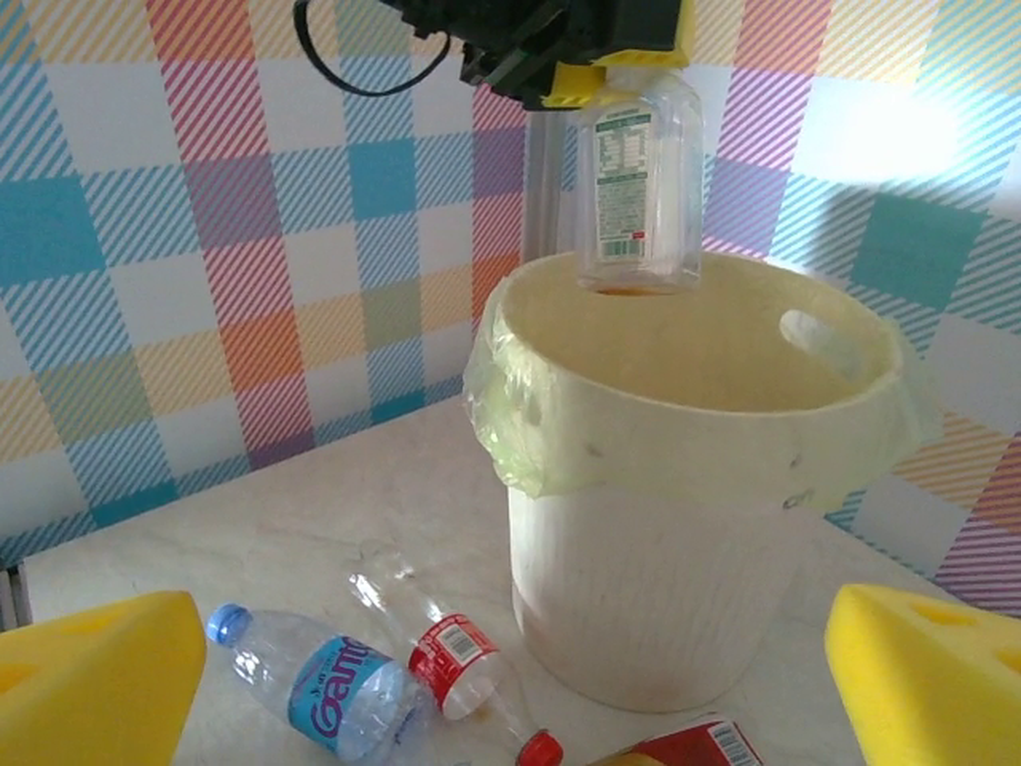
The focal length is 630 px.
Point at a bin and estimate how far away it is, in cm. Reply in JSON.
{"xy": [667, 438], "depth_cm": 33.1}
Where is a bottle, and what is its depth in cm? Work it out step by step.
Position in the image: (473, 682)
Edge pixels: (423, 682), (485, 635)
Size in pixels = sqrt((485 - 423)**2 + (682 - 635)**2) = 78 px
Actual size ~ 5.6 cm
Distance = focal length * actual size / size in pixels = 630 * 5.6 / 78 = 45.2 cm
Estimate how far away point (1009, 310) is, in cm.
51.8
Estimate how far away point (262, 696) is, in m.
0.462
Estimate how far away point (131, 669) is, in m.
0.077
